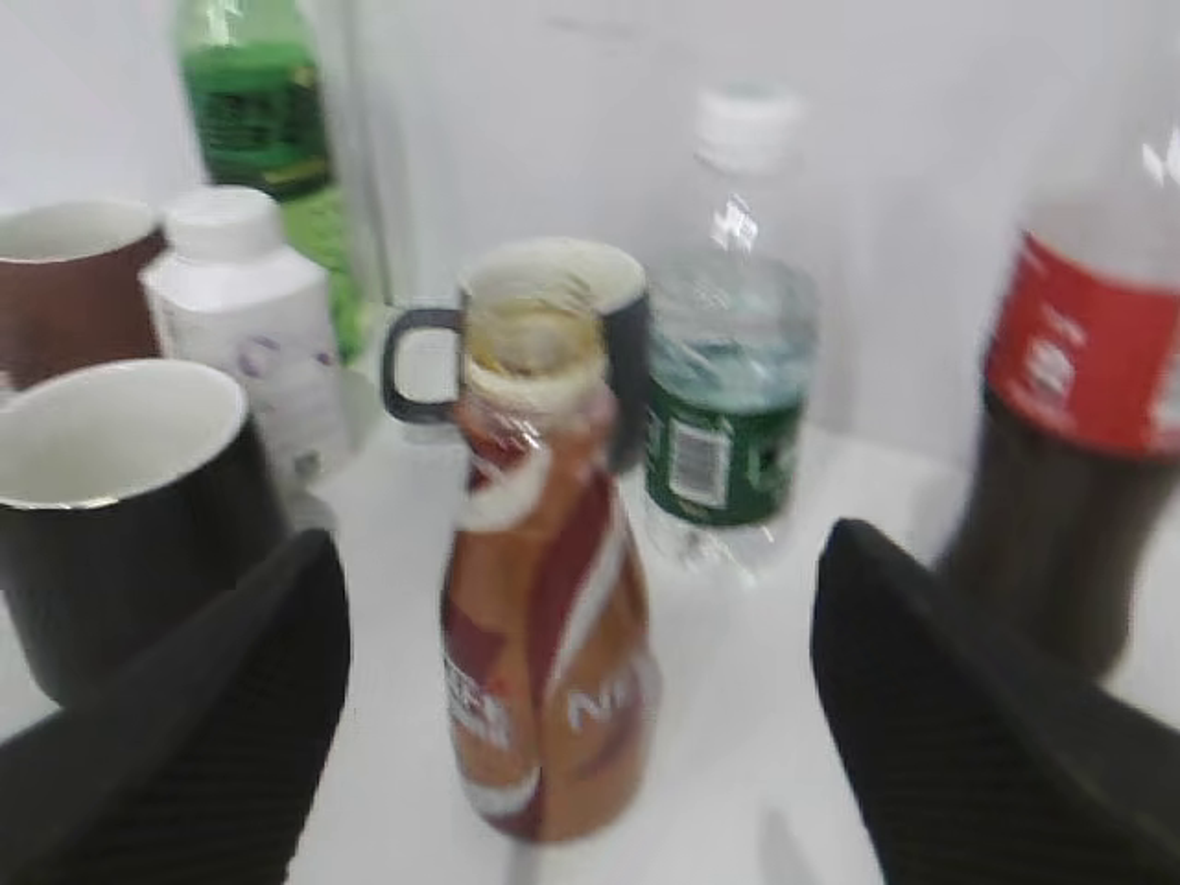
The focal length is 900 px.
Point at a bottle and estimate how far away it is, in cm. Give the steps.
Pixel: (734, 314)
Edge pixels: (654, 328), (816, 332)
Apparent size = sqrt((816 - 654)**2 + (332 - 328)**2) = 162 px
True size ~ 5.5 cm
Distance = focal length * true size / apparent size = 900 * 5.5 / 162 = 30.6 cm
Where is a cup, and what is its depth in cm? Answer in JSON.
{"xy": [137, 493], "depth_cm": 24.6}
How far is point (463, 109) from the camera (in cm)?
45.3
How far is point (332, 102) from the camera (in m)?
0.469
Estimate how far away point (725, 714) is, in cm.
29.0
